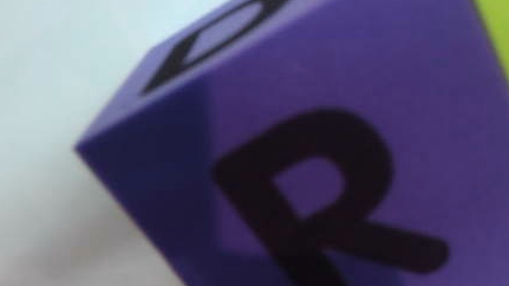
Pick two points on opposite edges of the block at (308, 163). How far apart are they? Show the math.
Actual size ≈ 4.9 cm
Endpoints: (149, 237), (502, 74)
Size in pixels = √((502 − 149)² + (237 − 74)²) = 389 px
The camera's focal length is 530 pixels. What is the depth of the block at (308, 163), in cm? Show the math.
Distance = focal length × actual size ÷ size in pixels = 530 × 4.9 ÷ 389 = 6.7 cm
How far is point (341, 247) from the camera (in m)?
0.073
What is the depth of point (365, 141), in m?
0.067
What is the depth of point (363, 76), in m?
0.063
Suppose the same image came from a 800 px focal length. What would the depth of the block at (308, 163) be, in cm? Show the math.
Distance = focal length × actual size ÷ size in pixels = 800 × 4.9 ÷ 389 = 10.1 cm
